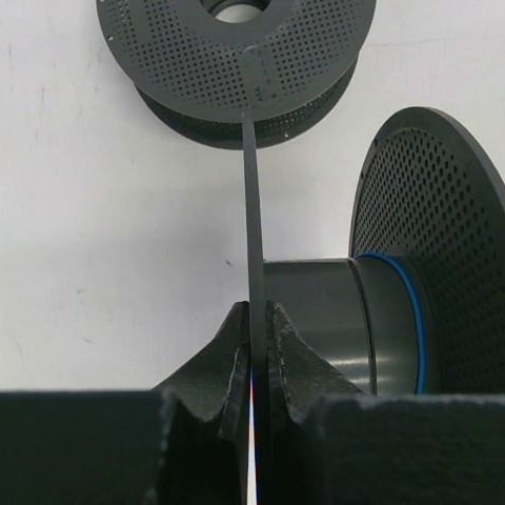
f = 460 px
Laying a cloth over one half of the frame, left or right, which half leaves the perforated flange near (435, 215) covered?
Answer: Right.
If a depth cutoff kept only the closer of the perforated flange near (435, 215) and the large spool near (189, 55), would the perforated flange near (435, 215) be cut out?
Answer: No.
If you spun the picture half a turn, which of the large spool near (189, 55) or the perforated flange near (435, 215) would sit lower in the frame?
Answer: The large spool.
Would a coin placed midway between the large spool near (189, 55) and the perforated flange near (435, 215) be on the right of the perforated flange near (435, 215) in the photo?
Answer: No.
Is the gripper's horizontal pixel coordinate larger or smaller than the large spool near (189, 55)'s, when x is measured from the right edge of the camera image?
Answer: Smaller.
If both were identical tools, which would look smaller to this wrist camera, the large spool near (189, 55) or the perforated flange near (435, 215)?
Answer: The large spool.
